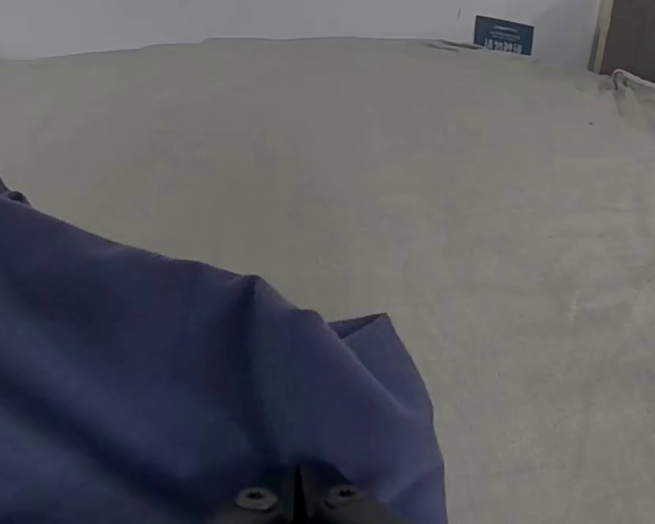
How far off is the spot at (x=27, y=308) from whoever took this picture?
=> 11.2 centimetres
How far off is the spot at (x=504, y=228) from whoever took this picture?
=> 26.4 centimetres
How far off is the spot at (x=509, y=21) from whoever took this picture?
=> 103.3 centimetres
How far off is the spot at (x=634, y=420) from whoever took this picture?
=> 15.0 centimetres
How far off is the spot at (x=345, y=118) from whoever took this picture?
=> 40.3 centimetres
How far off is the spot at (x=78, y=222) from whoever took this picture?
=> 22.8 centimetres
